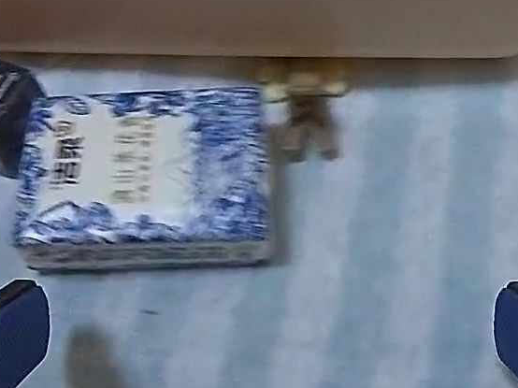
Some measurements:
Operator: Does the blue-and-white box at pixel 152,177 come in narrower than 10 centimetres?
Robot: yes
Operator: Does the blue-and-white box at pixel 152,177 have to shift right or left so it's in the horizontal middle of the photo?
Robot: right
